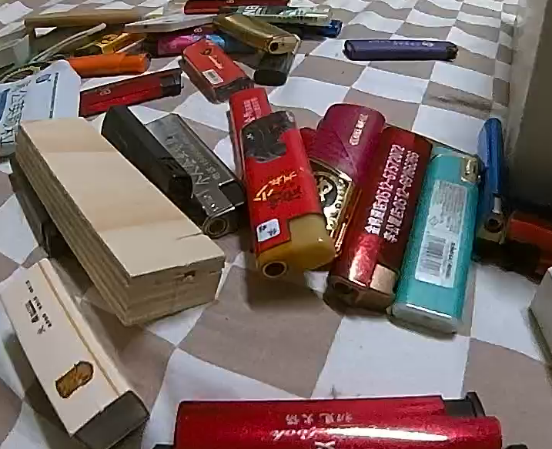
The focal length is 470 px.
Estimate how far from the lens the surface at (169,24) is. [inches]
11.4 inches
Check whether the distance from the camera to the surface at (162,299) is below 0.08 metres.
no
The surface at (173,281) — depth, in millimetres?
130 millimetres
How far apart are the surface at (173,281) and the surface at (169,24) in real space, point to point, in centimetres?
22.4 centimetres
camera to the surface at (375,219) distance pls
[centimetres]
15.2 centimetres
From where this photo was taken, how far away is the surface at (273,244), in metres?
0.137 metres
